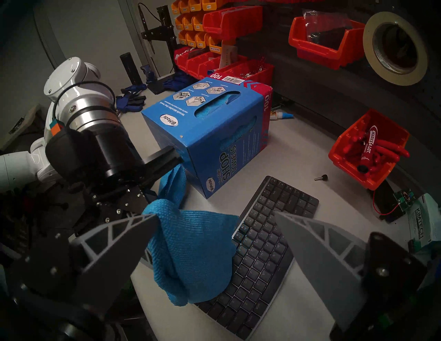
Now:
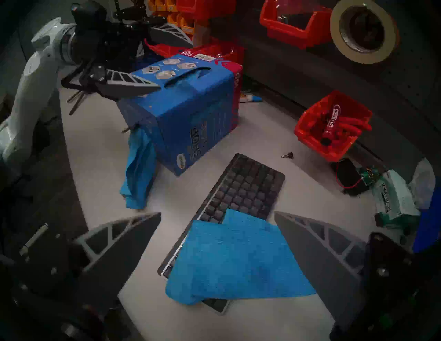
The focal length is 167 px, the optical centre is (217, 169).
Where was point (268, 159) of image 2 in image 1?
[301, 182]
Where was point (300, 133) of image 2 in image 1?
[336, 157]
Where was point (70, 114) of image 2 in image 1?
hidden
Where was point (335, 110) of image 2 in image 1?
[372, 132]
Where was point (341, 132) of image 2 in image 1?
[379, 158]
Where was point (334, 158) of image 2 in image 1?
[371, 186]
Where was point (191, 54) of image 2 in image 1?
[220, 76]
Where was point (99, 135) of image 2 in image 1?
hidden
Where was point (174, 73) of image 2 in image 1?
[203, 100]
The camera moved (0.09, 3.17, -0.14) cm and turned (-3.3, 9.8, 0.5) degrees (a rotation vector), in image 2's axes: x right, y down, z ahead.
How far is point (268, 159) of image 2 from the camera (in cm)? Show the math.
Same point in image 1: (301, 182)
Lens distortion: small
Corrected for the turn = (301, 182) rotated by (3.3, -9.8, -0.5) degrees = (268, 171)
Disparity in y = 171 - 159 = 12 px
Pixels from centre = 171 - 169 = 2 px
Depth = (focal length × move down - pixels from centre × move ahead) / disparity = (167 × 3.17 - 2 × (-0.14)) / 12 = (529.39 - (-0.28)) / 12 = 529.67 / 12 = 44.1 cm
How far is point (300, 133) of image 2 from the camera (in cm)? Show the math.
Same point in image 1: (336, 157)
Lens distortion: too large to triangulate
Depth by eye ≈ 32.4 cm
